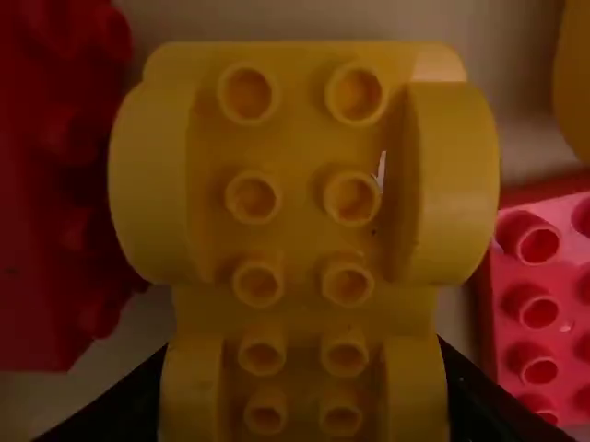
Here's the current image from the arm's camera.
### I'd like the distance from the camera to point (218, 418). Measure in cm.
around 6.5 cm

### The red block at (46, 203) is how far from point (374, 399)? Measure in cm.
around 6.7 cm

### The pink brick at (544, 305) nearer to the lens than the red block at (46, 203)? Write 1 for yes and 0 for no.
0

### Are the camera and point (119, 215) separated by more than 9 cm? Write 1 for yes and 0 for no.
0

